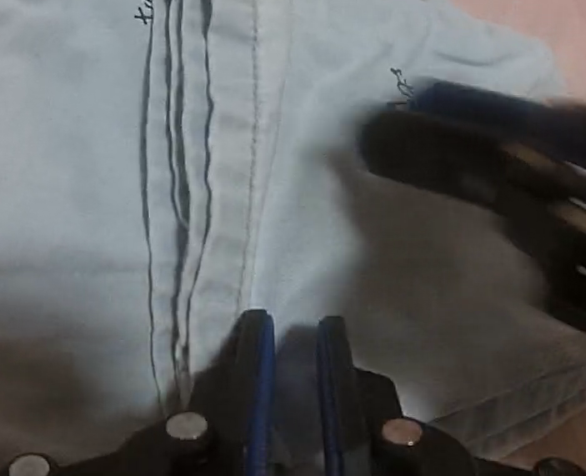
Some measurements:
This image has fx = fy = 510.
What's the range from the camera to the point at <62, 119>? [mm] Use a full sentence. Measured from the camera, the point at <62, 119> is 108 mm away.
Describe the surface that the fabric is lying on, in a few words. A plain pinkish surface
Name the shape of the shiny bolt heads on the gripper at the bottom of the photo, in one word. Round
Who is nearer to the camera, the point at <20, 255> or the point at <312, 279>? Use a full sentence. The nearer to the camera, of the point at <20, 255> and the point at <312, 279>, is the point at <20, 255>.
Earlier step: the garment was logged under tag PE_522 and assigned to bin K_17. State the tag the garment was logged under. PE_522
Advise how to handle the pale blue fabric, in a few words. Pinch an edge and lift gently
